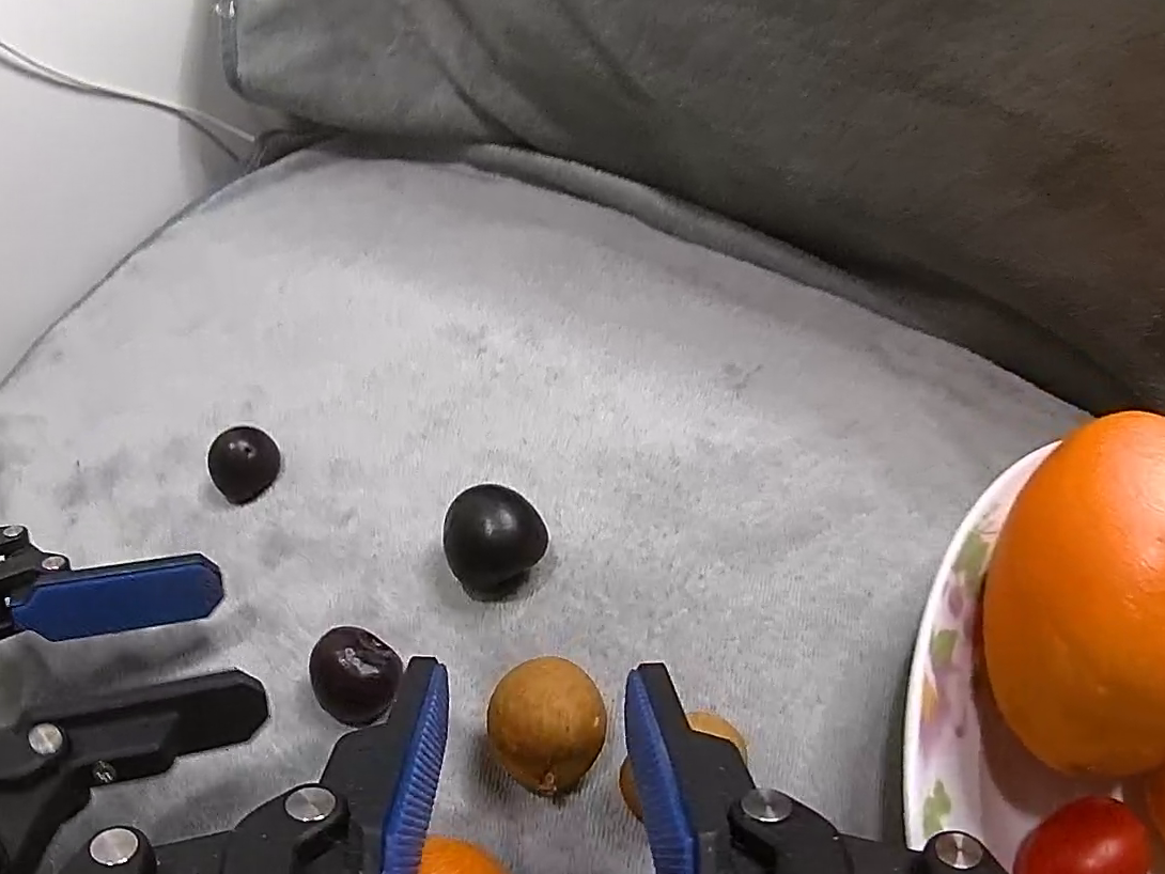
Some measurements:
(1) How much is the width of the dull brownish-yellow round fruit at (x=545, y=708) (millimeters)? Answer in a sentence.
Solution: The real width of the dull brownish-yellow round fruit at (x=545, y=708) is roughly 27 mm.
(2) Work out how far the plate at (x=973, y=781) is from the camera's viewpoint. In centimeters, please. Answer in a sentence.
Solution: The estimated depth of the plate at (x=973, y=781) from the camera is 11.2 cm.
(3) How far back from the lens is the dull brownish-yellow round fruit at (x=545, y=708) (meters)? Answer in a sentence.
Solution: Relative to the camera, the dull brownish-yellow round fruit at (x=545, y=708) sits at a depth of 0.134 m.
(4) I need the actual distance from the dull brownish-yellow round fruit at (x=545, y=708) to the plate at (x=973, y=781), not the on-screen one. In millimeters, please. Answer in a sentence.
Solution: The direct distance between the dull brownish-yellow round fruit at (x=545, y=708) and the plate at (x=973, y=781) works out to 98 mm.
